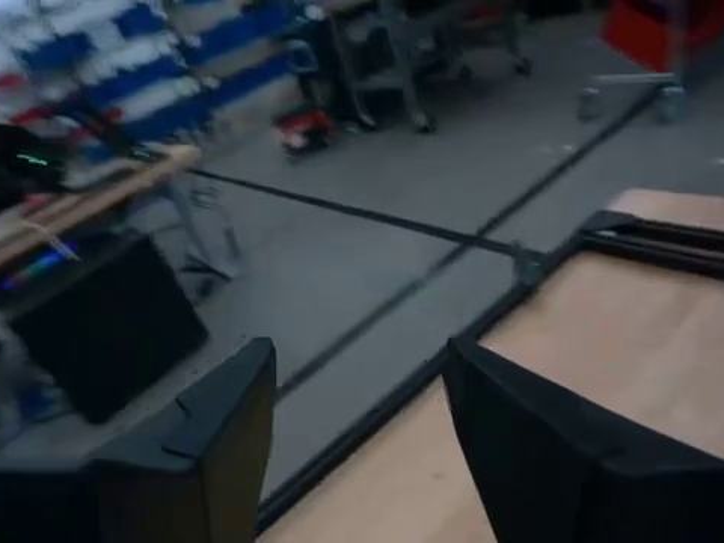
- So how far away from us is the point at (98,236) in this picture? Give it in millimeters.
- around 2085mm
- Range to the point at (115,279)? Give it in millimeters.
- around 1868mm
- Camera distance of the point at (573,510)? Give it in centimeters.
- around 6.6cm
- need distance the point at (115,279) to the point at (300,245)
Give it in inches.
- around 43.7in
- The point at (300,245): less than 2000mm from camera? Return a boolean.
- false
